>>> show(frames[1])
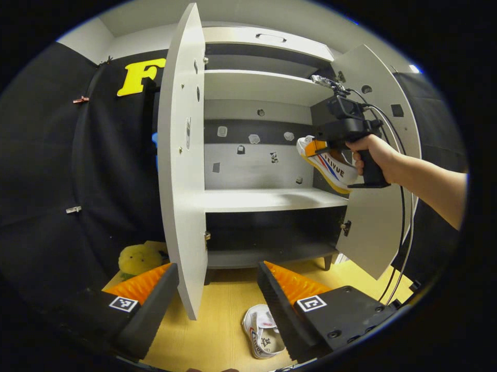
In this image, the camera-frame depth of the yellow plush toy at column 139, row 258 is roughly 41.1 centimetres.
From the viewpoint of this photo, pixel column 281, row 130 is 67.7 centimetres away.
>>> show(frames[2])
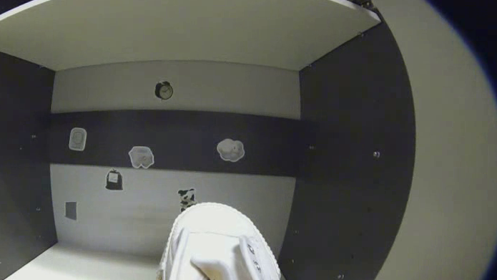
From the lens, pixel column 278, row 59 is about 37.3 centimetres away.
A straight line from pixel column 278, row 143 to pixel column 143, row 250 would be 33.9 centimetres long.
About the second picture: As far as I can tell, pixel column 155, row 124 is 36.1 centimetres from the camera.
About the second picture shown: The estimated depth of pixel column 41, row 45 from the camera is 20.9 centimetres.
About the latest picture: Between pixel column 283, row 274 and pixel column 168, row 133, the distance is 35.9 centimetres.
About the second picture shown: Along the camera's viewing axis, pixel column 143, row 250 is 35.0 centimetres out.
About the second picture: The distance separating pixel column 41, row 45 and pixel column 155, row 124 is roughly 25.1 centimetres.
